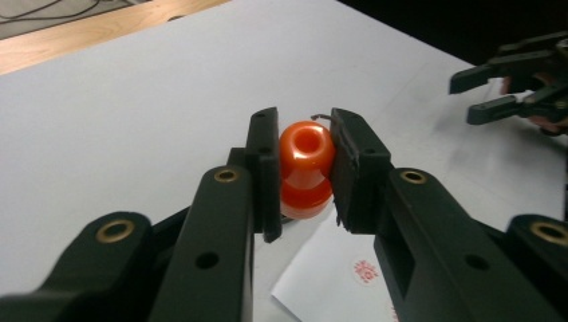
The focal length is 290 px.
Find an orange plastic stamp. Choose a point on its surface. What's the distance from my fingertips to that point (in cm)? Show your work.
Where the fingertips would meet: at (296, 148), depth ~ 10.8 cm
Orange plastic stamp: at (306, 144), depth ~ 10.4 cm
Forward = object depth - fingertip depth = 10.4 - 10.8 = -0.4 cm
Right of the fingertips ~ 0.3 cm
Down from the fingertips ~ -0.1 cm
Total distance = sqrt(forward**2 + right**2 + down**2) = sqrt((-0.4)**2 + 0.3**2 + (-0.1)**2) = 0.5 cm
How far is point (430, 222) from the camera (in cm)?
6.1
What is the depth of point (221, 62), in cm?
34.7
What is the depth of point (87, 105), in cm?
27.0
